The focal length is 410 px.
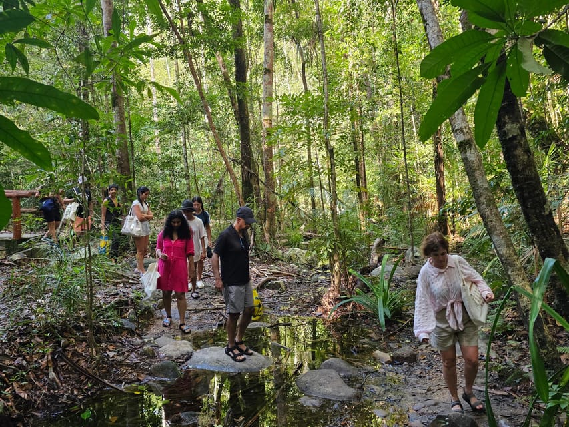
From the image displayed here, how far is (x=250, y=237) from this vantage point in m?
10.8

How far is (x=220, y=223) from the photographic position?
1392 cm

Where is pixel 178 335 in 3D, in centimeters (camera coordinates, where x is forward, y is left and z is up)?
(602, 157, -182)

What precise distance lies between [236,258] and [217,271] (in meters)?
0.33

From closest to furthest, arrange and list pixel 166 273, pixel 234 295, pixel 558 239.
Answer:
pixel 558 239, pixel 234 295, pixel 166 273

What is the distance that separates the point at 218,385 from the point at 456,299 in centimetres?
268

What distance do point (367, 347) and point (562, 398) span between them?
3656mm

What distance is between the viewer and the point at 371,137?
1831 centimetres

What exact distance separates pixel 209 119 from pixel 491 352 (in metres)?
6.78

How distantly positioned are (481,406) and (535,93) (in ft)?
15.0

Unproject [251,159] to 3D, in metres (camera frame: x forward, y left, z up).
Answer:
(11.84, 0.97, 1.59)

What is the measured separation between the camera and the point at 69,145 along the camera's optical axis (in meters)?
4.53

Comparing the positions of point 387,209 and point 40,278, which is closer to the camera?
point 40,278

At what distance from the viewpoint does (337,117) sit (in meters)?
7.52

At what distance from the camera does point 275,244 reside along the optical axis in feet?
38.9

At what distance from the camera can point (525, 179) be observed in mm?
3033

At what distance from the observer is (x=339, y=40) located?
12.9 meters

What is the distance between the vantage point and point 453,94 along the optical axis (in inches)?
46.3

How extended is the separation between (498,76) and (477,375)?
14.4 feet

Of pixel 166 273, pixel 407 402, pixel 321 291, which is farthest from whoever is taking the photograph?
pixel 321 291

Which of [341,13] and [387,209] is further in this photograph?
[387,209]

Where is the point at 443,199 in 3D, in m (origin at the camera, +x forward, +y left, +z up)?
(10.05, -3.95, 0.34)

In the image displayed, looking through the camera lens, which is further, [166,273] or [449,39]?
[166,273]
